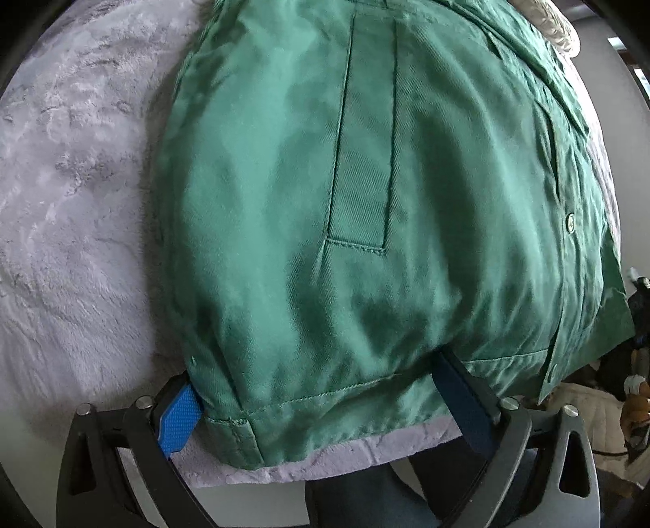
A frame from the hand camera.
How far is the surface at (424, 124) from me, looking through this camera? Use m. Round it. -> I'd say 0.08m.
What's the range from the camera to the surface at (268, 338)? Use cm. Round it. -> That's 7cm.
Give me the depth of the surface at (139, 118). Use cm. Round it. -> 6cm, roughly.
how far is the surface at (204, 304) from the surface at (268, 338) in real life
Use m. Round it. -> It's about 0.02m.
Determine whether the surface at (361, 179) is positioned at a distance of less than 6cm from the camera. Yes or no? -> no
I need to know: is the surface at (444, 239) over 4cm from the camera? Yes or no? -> yes
